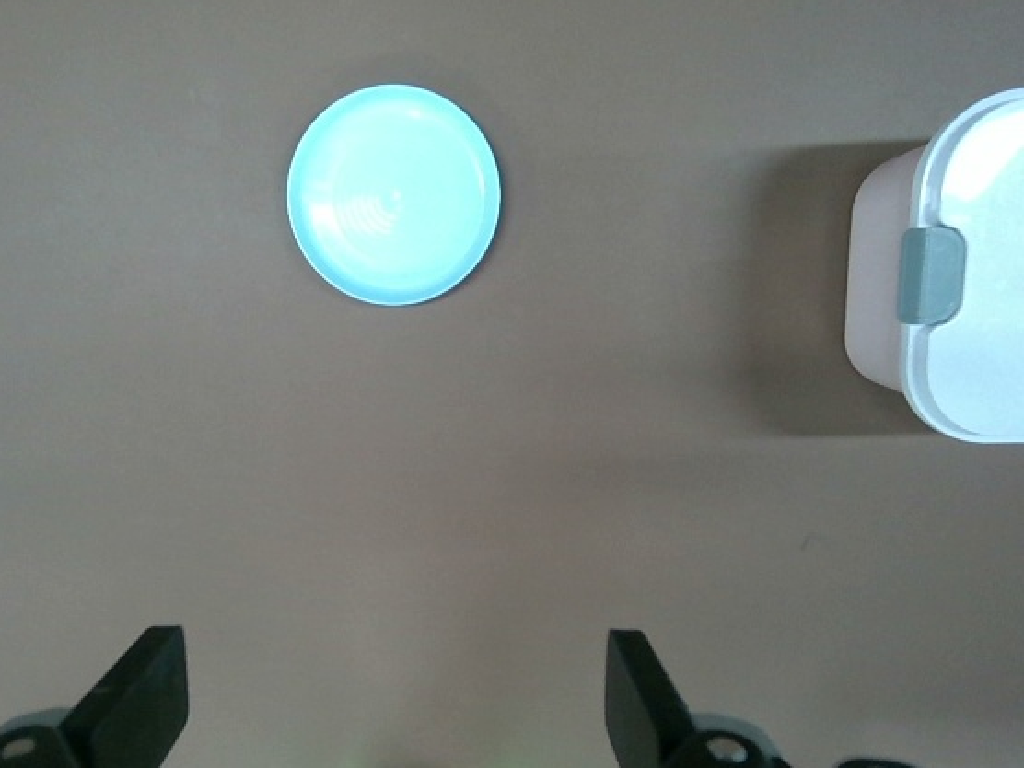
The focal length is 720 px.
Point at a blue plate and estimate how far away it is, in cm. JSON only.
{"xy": [395, 175], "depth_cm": 62.3}
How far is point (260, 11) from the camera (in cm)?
61.0
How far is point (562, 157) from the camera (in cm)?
62.3
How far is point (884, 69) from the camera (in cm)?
59.9
